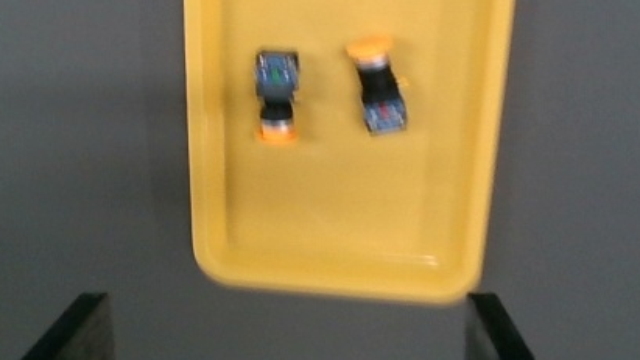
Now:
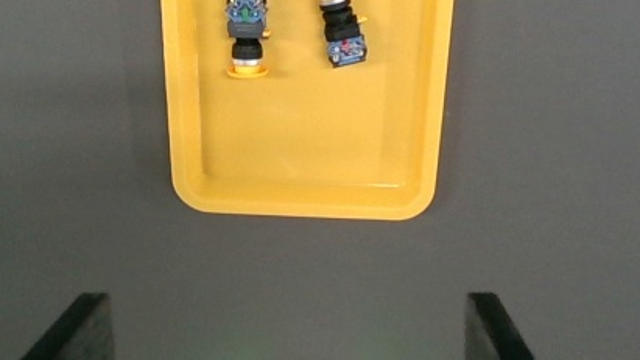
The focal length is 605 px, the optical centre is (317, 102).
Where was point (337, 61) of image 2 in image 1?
[374, 128]
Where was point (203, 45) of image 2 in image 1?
[229, 105]
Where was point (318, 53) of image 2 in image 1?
[354, 118]
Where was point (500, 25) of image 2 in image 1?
[557, 92]
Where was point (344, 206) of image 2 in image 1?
[379, 284]
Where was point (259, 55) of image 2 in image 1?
[289, 119]
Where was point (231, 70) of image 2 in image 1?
[259, 134]
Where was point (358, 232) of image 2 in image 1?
[393, 311]
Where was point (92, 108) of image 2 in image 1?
[111, 167]
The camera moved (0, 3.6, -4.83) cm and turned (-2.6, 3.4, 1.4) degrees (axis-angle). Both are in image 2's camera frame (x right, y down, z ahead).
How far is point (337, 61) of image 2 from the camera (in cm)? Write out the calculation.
Same point in image 1: (374, 128)
Lens distortion: small
With the camera's turn undone = (374, 128) rotated by (2.6, -3.4, -1.4) degrees = (338, 100)
Parallax in y = 100 - 61 = 39 px
Pixels from centre = 100 - 102 = -2 px
Depth = (focal length × move down - pixels from centre × move ahead) / parallax = (605 × 3.6 - (-2) × (-4.83)) / 39 = (2178 - 9.66) / 39 = 2168.34 / 39 = 55.6 cm
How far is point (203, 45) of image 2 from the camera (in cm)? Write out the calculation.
Same point in image 1: (229, 105)
Lens distortion: small
With the camera's turn undone = (229, 105) rotated by (2.6, -3.4, -1.4) degrees = (192, 80)
Parallax in y = 80 - 45 = 35 px
Pixels from centre = 80 - 102 = -22 px
Depth = (focal length × move down - pixels from centre × move ahead) / parallax = (605 × 3.6 - (-22) × (-4.83)) / 35 = (2178 - 106.26) / 35 = 2071.74 / 35 = 59.2 cm
